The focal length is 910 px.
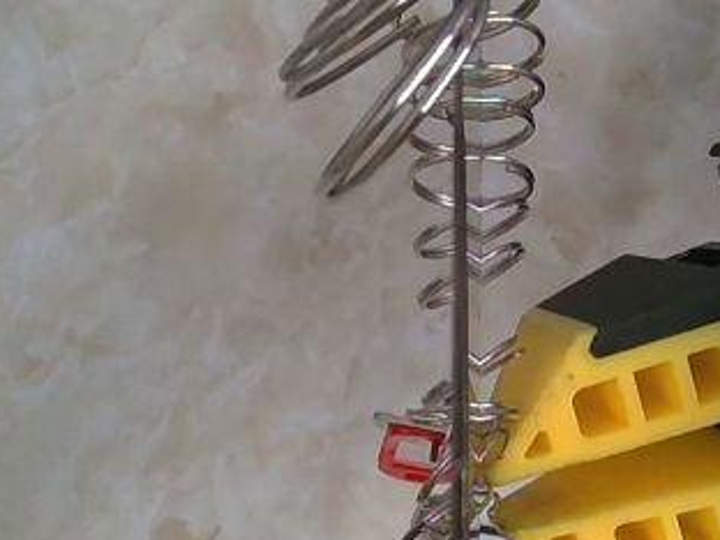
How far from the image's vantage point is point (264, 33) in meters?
0.477

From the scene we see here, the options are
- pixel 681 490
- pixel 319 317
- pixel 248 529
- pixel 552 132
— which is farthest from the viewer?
pixel 552 132

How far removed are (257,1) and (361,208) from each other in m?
0.125

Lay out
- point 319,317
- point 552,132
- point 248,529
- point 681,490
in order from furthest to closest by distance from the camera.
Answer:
point 552,132, point 319,317, point 248,529, point 681,490

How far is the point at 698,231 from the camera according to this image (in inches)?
18.04

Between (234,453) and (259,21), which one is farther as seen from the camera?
(259,21)

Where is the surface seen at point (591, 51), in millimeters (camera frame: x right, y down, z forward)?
(125, -118, 485)

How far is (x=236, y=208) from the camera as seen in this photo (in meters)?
0.449

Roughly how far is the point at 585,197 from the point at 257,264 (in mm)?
169

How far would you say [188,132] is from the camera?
0.459 meters

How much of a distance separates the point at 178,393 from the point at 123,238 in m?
0.079

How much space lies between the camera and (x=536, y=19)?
0.488 metres

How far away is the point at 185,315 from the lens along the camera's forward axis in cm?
43.3

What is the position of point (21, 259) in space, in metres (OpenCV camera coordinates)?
(-0.155, -0.004, 0.437)

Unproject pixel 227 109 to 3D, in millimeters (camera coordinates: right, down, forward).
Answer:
(-65, -80, 464)

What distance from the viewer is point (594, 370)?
0.566 feet

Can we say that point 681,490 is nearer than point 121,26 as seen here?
Yes

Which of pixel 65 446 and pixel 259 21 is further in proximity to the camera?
pixel 259 21

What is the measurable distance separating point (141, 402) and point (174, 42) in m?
0.182

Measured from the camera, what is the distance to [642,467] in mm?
184

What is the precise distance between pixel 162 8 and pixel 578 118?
0.724 ft

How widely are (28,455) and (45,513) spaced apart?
26 mm

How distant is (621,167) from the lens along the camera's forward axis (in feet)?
1.529
